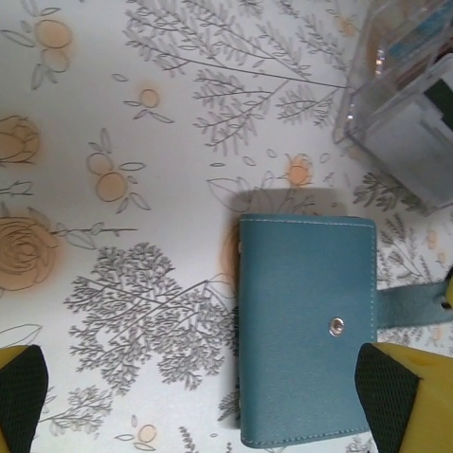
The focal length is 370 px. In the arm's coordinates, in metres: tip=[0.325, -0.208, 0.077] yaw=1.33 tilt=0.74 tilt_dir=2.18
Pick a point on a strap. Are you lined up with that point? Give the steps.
Strap: at (403, 310)
Going straight down, the gripper lands at: (120, 323)
Error right in the image ≈ 0.161 m
Error up in the image ≈ -0.007 m (measured parallel to the ground, though from here the point appears above the landing spot)
Image right, in the arm's axes = (cos(yaw), sin(yaw)) = (cos(1.33), sin(1.33)) = (0.238, 0.971)
Image up, in the arm's axes = (-sin(yaw), cos(yaw)) = (-0.971, 0.238)
Move = error right · image right + error up · image up = 0.161 · (0.238, 0.971) + (-0.007) · (-0.971, 0.238) = (0.045, 0.155) m
Goal = tip + move = (0.325, -0.208) + (0.045, 0.155) = (0.370, -0.053) m
Distance to move = √(0.045² + 0.155²) = 0.161 m
Lined up (within 0.02 m)? 0.161 ≥ 0.02, so no
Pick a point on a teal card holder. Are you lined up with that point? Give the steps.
Teal card holder: at (312, 305)
Going straight down, the gripper lands at: (120, 323)
Error right in the image ≈ 0.086 m
Error up in the image ≈ 0.003 m
Image right, in the arm's axes = (cos(yaw), sin(yaw)) = (cos(1.33), sin(1.33)) = (0.238, 0.971)
Image up, in the arm's axes = (-sin(yaw), cos(yaw)) = (-0.971, 0.238)
Move = error right · image right + error up · image up = 0.086 · (0.238, 0.971) + 0.003 · (-0.971, 0.238) = (0.018, 0.084) m
Goal = tip + move = (0.325, -0.208) + (0.018, 0.084) = (0.343, -0.124) m
Distance to move = √(0.018² + 0.084²) = 0.086 m
Lined up (within 0.02 m)? 0.086 ≥ 0.02, so no
